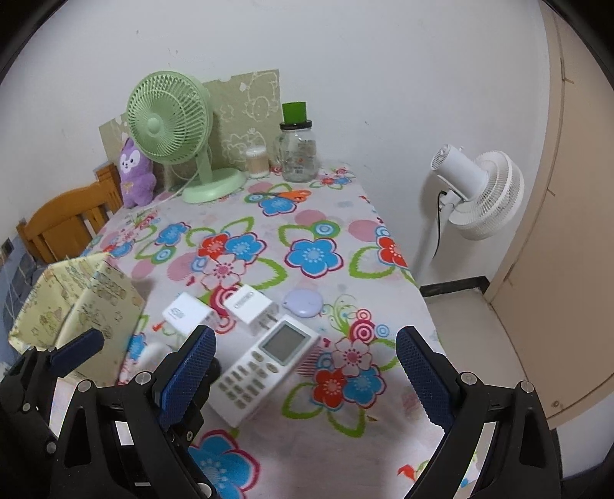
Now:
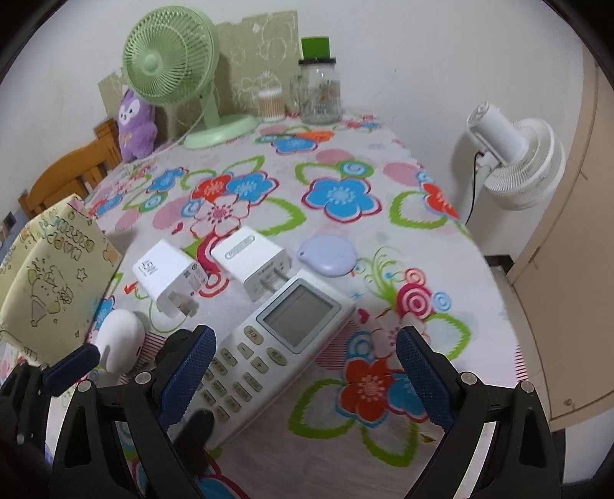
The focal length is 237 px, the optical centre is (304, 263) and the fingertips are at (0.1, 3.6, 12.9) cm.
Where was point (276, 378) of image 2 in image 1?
[272, 381]
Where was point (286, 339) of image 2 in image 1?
[277, 357]
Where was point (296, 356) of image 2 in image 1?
[283, 367]
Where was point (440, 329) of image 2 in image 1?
[380, 349]
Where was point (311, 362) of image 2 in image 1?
[293, 371]
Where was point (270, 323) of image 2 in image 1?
[266, 348]
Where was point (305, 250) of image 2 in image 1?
[287, 300]
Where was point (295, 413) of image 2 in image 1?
[285, 404]
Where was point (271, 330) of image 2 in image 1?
[267, 352]
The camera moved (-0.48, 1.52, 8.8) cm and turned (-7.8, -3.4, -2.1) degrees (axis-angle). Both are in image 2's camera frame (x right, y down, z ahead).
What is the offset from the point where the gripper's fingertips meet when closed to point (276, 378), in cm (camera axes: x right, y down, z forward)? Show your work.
Match in image 1: (272, 381)
Lens distortion: too large to triangulate
Depth ≈ 11.2 cm
Right of the camera ≈ -1.5 cm
Down from the camera ≈ 5.9 cm
From the fingertips = (right, down, depth) - fingertips = (-1.5, 5.9, 11.2) - (0.1, 3.6, 12.9) = (-1.6, 2.3, -1.7) cm
Between the fingers? maybe
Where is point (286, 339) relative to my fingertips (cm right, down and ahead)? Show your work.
Match in image 1: (277, 357)
Lens distortion: too large to triangulate
Depth ≈ 12.6 cm
Right of the camera ≈ -1.0 cm
Down from the camera ≈ 4.2 cm
From the fingertips = (right, down, depth) - fingertips = (-1.0, 4.2, 12.6) - (0.1, 3.6, 12.9) = (-1.1, 0.6, -0.3) cm
Between the fingers? yes
